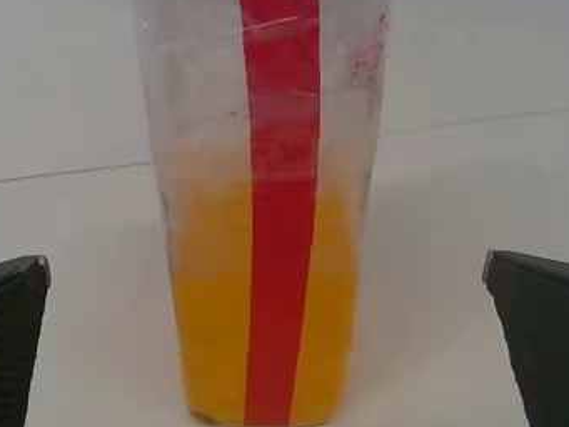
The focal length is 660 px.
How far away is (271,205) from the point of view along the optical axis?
12.6 cm

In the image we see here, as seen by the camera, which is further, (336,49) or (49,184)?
(49,184)

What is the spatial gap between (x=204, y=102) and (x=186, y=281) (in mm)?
40

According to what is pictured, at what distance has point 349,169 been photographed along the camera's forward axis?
0.124 m

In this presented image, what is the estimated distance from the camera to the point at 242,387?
154mm

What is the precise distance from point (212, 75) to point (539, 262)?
5.9 cm

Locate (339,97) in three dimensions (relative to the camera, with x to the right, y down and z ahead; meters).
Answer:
(0.009, -0.020, 0.116)

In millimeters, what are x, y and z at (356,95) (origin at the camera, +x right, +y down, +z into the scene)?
(12, -20, 116)

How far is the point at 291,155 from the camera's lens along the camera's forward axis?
0.120 meters

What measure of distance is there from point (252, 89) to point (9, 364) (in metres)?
0.060

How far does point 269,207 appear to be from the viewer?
12.6 centimetres

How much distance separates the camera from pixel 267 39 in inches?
4.29

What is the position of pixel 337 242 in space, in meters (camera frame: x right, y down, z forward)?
(0.010, 0.006, 0.133)

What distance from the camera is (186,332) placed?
144 millimetres

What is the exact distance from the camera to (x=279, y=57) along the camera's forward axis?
0.363 feet

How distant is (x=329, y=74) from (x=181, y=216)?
0.126 feet

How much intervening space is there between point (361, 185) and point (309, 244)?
0.015 m

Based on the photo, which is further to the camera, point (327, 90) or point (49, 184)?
point (49, 184)

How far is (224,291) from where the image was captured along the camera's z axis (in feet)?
0.448
